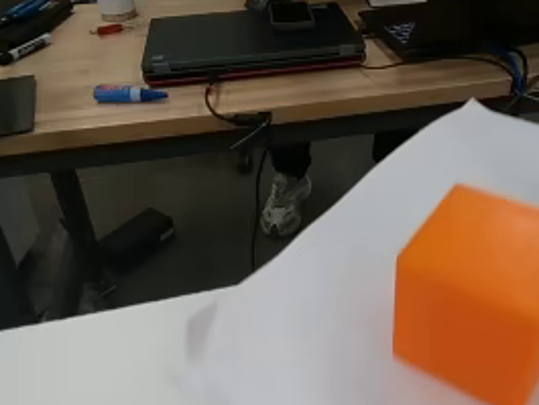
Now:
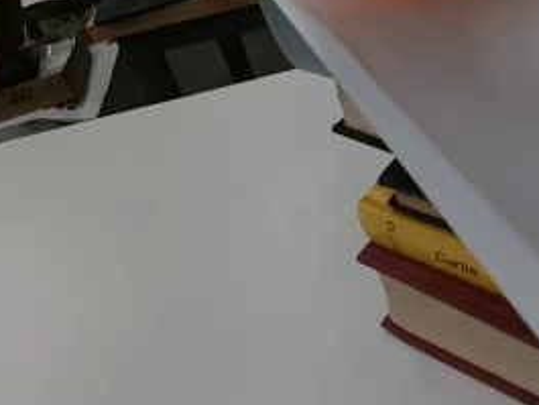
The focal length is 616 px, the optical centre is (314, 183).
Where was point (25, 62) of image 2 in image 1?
out of view
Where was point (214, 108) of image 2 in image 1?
[70, 346]
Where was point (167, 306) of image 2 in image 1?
out of view
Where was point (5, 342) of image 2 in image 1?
out of view
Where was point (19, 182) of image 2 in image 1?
out of view
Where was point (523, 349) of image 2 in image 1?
out of view
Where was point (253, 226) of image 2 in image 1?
out of view
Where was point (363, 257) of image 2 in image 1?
out of view
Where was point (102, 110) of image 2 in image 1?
out of view
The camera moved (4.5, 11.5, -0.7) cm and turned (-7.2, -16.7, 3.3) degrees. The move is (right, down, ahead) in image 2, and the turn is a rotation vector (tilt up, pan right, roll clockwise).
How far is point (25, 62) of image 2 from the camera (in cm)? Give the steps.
Match in image 1: out of view, so can't triangulate
Depth by eye ≈ 135.5 cm
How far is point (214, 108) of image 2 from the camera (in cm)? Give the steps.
Match in image 1: (70, 346)
Lens distortion: small
Without the rotation = (70, 346) rotated by (7.2, 16.7, -3.3) degrees = (271, 265)
Shift in y = 265 − 108 = 157 px
Pixels from centre = 265 − 183 = 82 px
Depth = (focal length × move down − pixels from centre × move ahead) ÷ shift = (616 × 11.5 − 82 × (-0.7)) ÷ 157 = (7084 − (-57.4)) ÷ 157 = 7141.4 ÷ 157 = 45.5 cm
